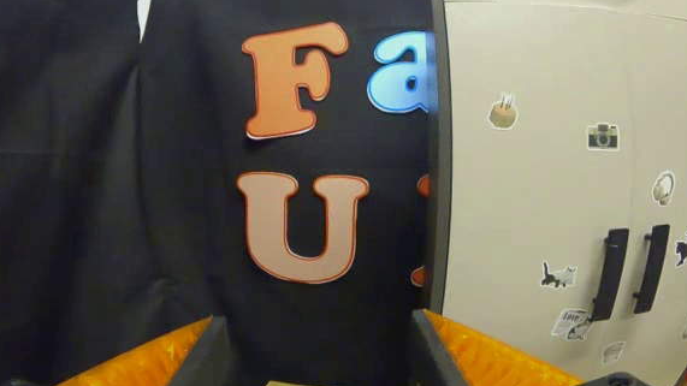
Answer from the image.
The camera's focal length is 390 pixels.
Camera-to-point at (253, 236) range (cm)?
Approximately 97.6 centimeters
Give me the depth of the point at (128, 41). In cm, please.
Approximately 88.4 centimeters
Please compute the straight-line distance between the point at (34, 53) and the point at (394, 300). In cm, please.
Approximately 109.1 centimeters
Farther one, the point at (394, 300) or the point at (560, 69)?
The point at (394, 300)
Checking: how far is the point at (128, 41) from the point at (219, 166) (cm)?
Approximately 49.6 centimeters
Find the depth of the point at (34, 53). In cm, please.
Approximately 57.7 centimeters
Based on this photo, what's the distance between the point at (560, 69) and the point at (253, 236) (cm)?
Approximately 81.6 centimeters
